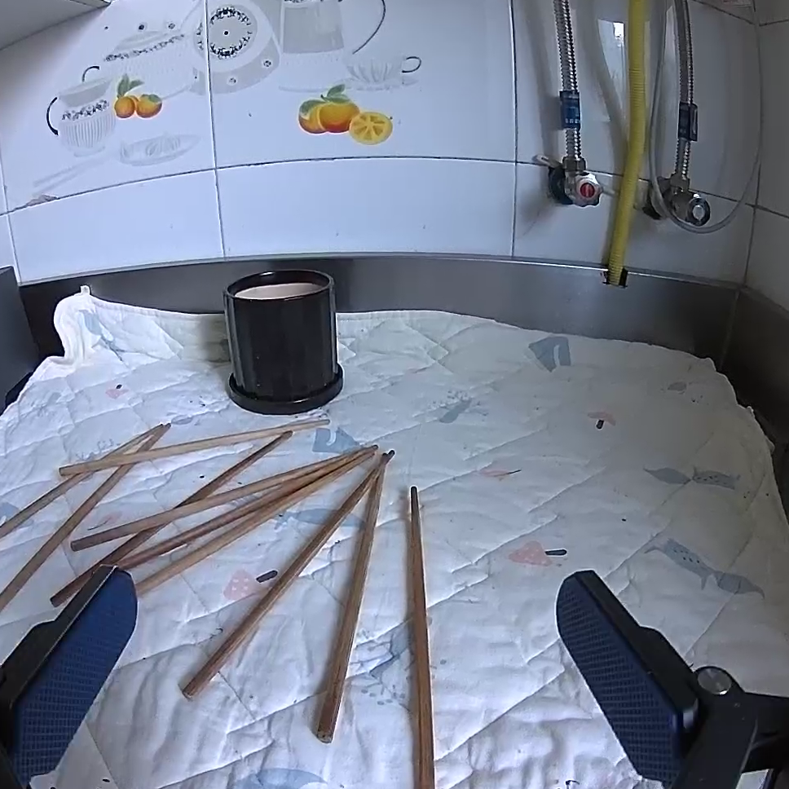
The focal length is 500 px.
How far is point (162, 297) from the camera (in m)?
0.559
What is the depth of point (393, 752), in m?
0.189
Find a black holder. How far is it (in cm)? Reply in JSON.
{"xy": [279, 313], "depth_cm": 41.5}
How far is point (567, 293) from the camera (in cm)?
50.0
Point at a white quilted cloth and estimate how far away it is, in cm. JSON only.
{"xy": [551, 456], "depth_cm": 38.2}
